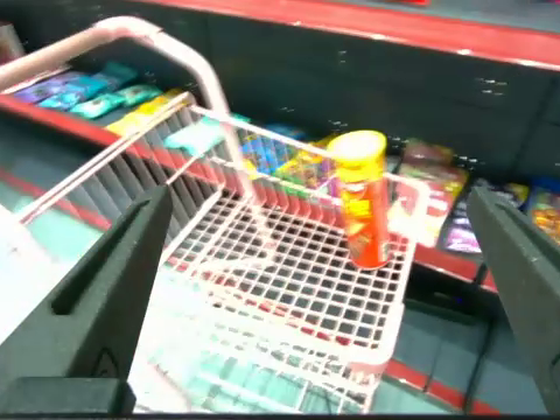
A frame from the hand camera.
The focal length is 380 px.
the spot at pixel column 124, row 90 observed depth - 124.8 centimetres.
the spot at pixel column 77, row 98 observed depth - 123.0 centimetres.
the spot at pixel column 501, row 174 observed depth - 88.2 centimetres.
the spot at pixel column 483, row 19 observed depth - 49.1 centimetres.
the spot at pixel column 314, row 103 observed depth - 102.4 centimetres.
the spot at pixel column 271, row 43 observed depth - 98.0 centimetres.
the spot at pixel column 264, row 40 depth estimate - 98.6 centimetres.
